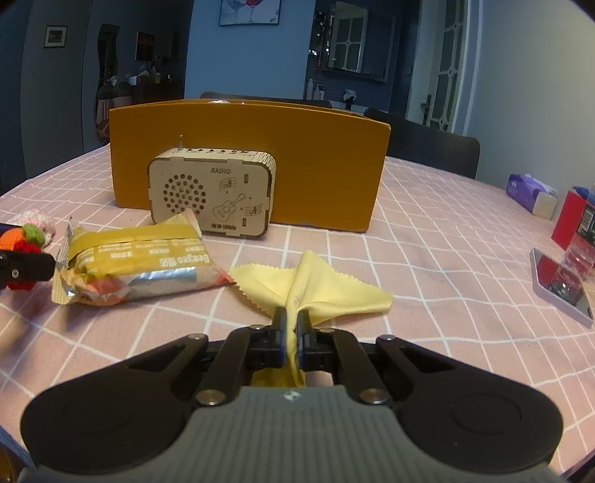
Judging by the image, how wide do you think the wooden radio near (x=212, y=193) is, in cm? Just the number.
7.6
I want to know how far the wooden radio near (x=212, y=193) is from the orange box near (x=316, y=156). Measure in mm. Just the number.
100
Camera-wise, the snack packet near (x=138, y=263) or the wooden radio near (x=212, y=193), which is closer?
snack packet
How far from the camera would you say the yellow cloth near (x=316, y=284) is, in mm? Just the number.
162
